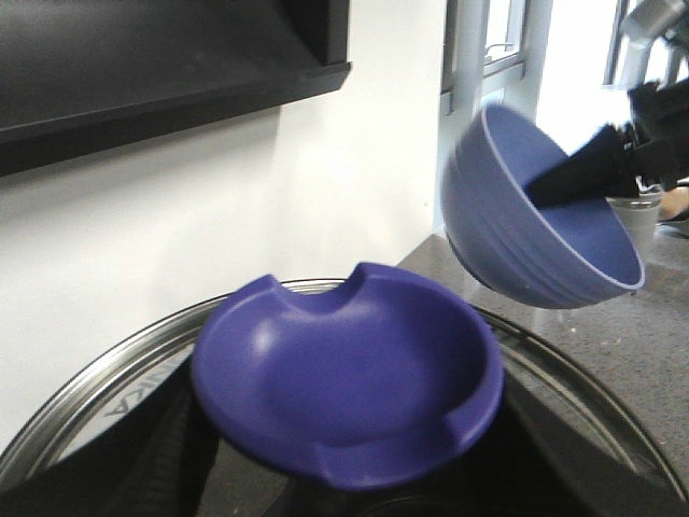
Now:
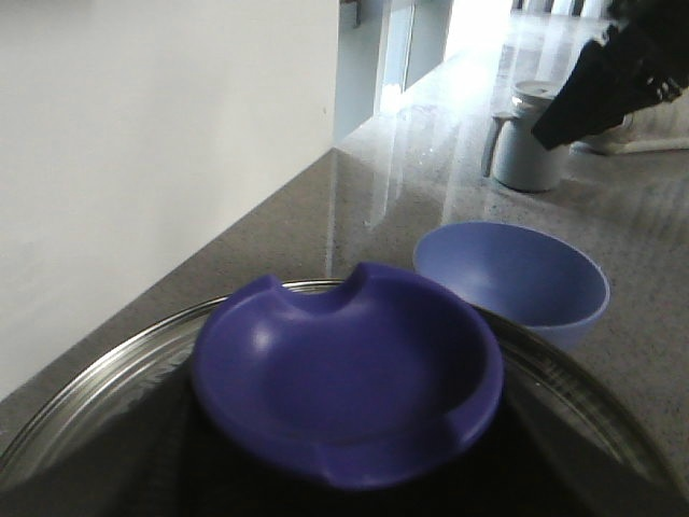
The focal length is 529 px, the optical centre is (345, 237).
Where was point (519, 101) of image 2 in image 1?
hidden
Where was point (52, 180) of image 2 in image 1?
[241, 277]
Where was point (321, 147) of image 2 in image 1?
[422, 233]
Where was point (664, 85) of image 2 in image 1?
out of view
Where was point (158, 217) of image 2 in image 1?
hidden
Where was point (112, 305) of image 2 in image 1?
hidden
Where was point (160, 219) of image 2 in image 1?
hidden
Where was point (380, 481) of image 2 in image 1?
on the gripper
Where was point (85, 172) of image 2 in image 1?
[260, 270]
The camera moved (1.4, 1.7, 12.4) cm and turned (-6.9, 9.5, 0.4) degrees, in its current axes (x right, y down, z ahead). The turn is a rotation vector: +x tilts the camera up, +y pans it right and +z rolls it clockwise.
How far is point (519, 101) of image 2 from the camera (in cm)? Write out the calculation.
Same point in image 1: hidden, so can't triangulate
Depth by eye ≈ 65.8 cm
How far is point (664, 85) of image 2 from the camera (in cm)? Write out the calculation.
Same point in image 1: out of view, so can't triangulate
Depth by eye ≈ 35.5 cm
